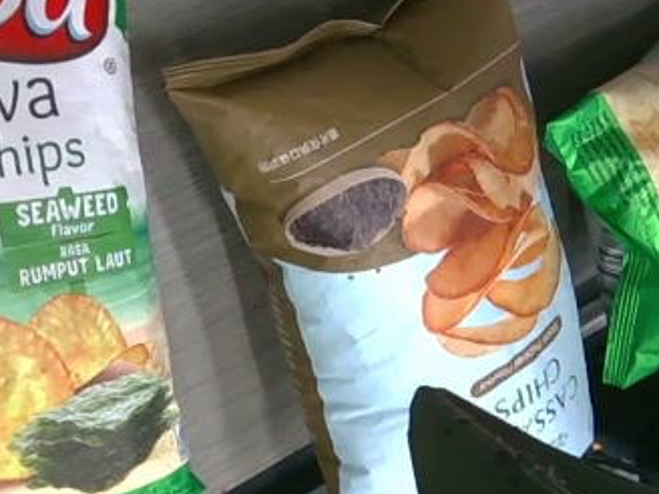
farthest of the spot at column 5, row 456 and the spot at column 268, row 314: the spot at column 268, row 314
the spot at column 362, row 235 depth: 30 cm
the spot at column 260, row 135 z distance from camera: 28 cm
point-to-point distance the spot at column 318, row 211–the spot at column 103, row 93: 9 cm
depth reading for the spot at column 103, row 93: 26 cm
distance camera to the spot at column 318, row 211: 29 cm
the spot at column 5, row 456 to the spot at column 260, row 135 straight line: 14 cm
